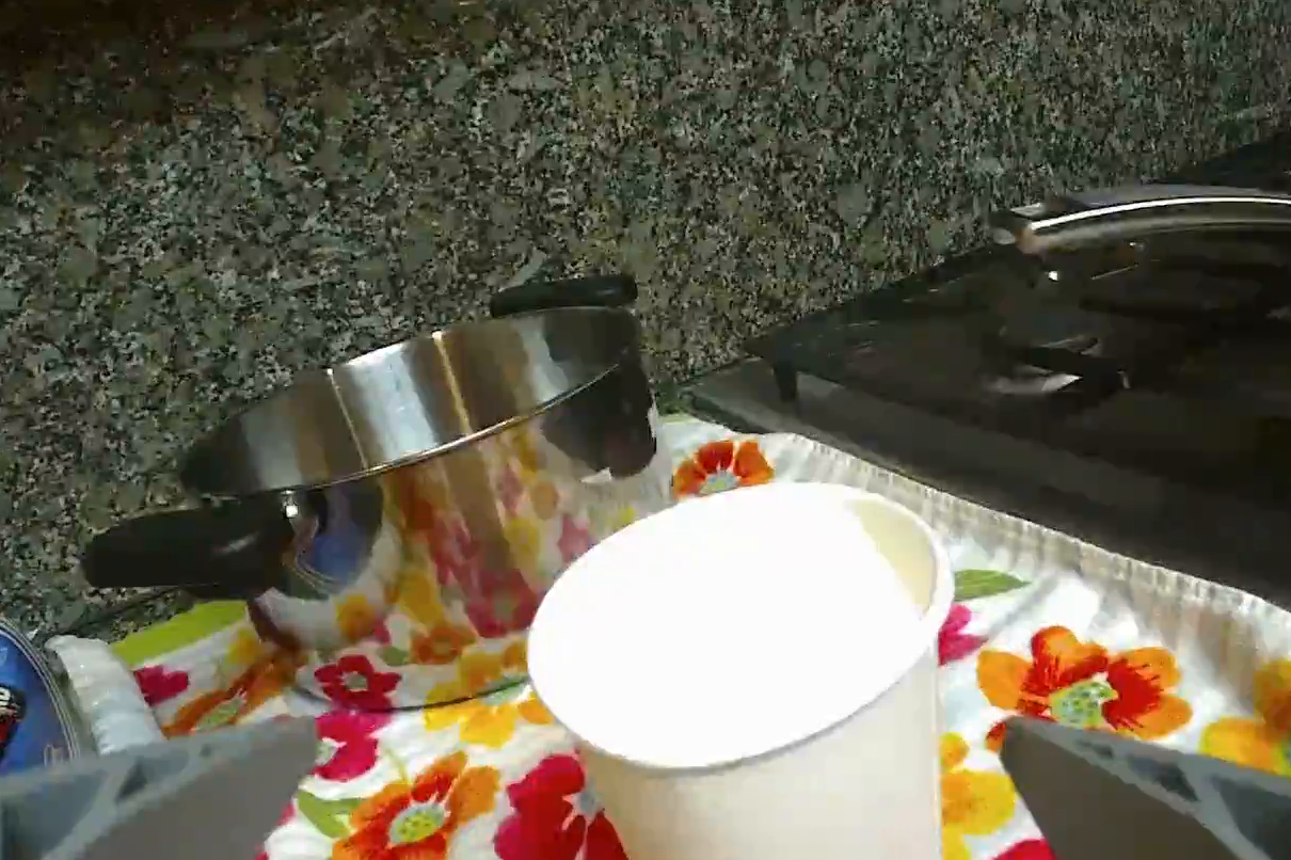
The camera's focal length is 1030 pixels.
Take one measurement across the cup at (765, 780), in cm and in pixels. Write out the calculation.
True size ≈ 6.5 cm
Edge pixels: (588, 777), (937, 784)
Size in the image = √((937 - 588)² + (784 - 777)²) = 349 px
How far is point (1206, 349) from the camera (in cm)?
47.1
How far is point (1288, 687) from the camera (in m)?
0.267
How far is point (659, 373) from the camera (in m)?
0.696
